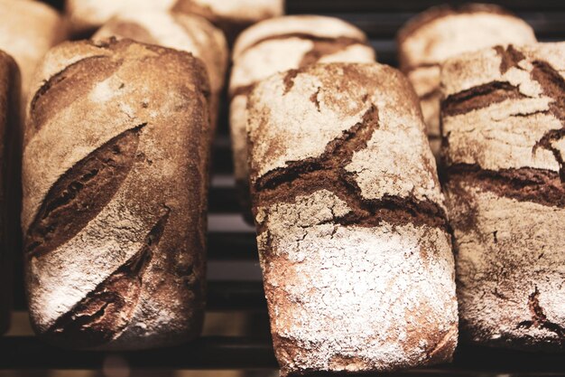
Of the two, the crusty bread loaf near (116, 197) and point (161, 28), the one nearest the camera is the crusty bread loaf near (116, 197).
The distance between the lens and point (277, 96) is 50.4cm.
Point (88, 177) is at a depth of 49.4cm.
